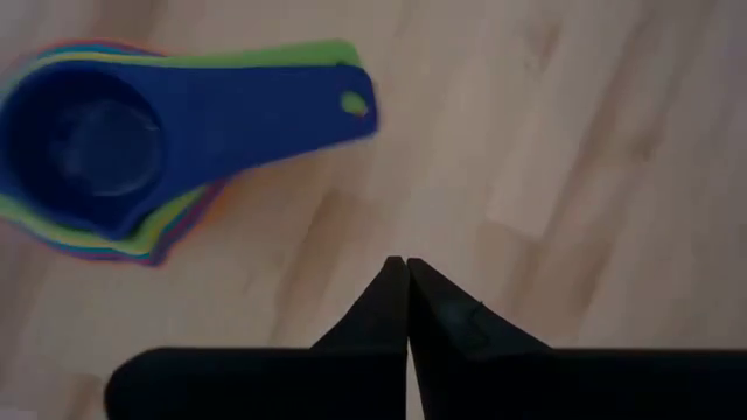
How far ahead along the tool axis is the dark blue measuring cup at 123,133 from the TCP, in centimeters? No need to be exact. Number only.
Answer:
4
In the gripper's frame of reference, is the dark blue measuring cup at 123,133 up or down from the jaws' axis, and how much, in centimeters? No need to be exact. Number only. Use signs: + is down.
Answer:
-4
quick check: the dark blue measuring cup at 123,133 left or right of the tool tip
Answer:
left
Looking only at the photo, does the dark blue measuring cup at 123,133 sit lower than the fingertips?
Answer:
no
